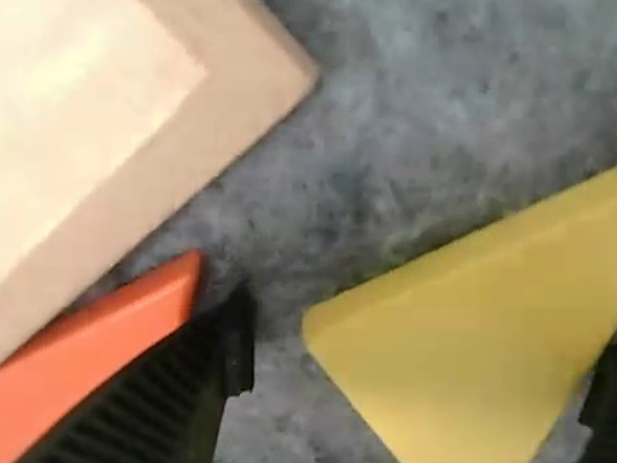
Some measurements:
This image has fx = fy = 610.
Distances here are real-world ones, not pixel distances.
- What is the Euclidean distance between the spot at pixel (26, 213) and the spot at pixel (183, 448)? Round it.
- 5cm
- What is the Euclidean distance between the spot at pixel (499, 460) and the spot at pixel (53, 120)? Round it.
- 11cm
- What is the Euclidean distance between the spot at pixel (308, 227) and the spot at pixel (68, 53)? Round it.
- 5cm
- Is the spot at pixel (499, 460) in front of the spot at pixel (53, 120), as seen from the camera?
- no
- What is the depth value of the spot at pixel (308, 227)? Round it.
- 11cm
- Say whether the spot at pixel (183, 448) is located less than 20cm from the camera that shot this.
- yes
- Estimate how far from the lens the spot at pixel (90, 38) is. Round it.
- 9cm
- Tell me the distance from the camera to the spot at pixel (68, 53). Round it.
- 9cm
